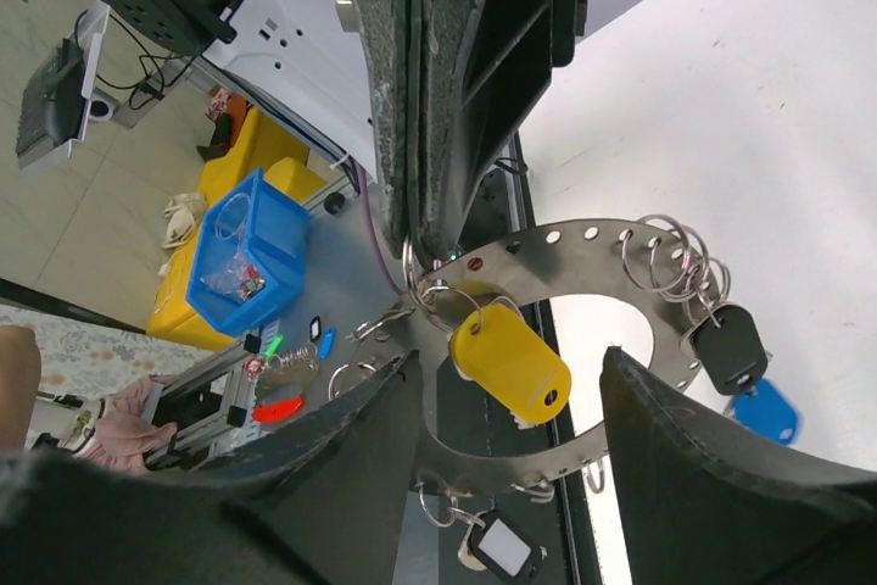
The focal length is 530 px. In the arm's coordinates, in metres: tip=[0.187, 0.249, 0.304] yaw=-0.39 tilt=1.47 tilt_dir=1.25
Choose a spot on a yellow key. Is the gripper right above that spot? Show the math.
Yellow key: at (502, 356)
Spot straight below the gripper: (528, 370)
Error right in the image ≈ -0.005 m
Error up in the image ≈ 0.003 m
Image right, in the arm's axes = (cos(yaw), sin(yaw)) = (cos(-0.39), sin(-0.39)) = (0.925, -0.380)
Image up, in the arm's axes = (-sin(yaw), cos(yaw)) = (0.380, 0.925)
Move = error right × image right + error up × image up = -0.005 × (0.925, -0.380) + 0.003 × (0.380, 0.925) = (-0.003, 0.005) m
Goal = tip + move = (0.187, 0.249) + (-0.003, 0.005) = (0.184, 0.254) m
Length of the move = √((-0.003)² + 0.005²) = 0.006 m
Lined up (within 0.02 m)? 0.006 < 0.02, so yes
